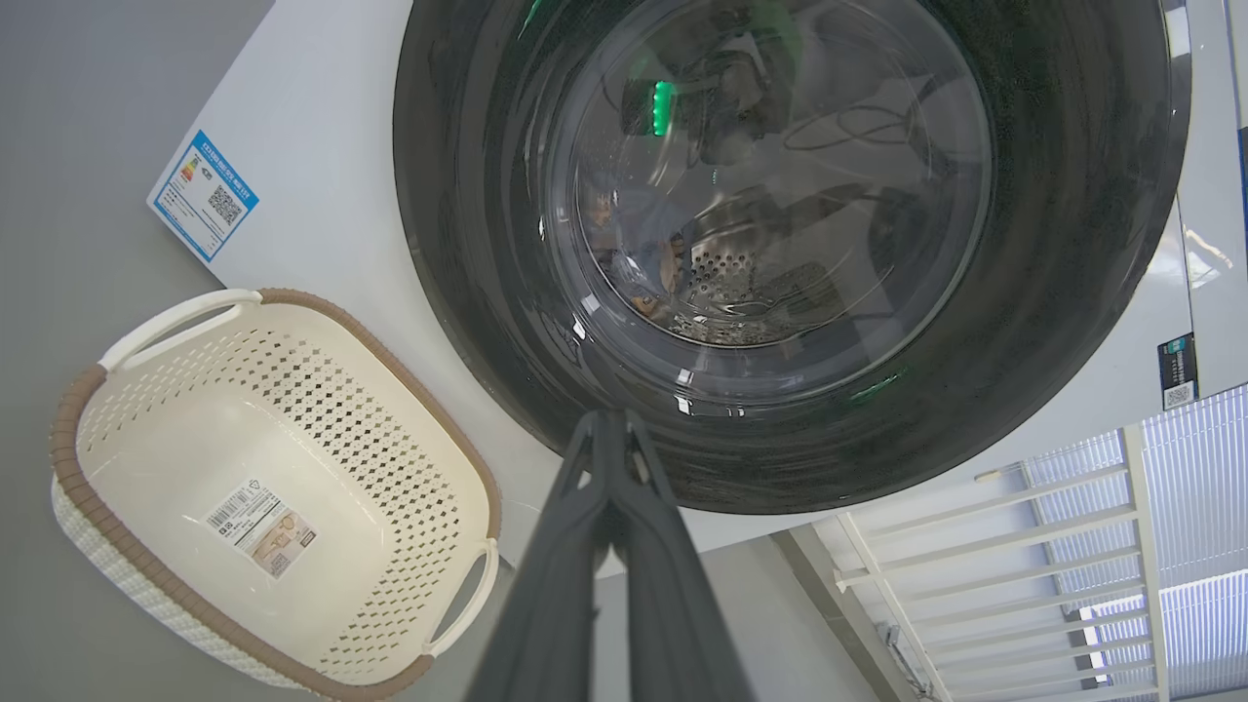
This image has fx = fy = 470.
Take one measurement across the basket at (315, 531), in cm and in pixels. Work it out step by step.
True size ≈ 29.2 cm
Endpoints: (123, 339), (438, 654)
Apparent size = √((438 − 123)² + (654 − 339)²) = 445 px
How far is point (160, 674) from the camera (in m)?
0.31
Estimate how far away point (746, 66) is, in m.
0.30
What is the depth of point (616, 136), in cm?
33.2
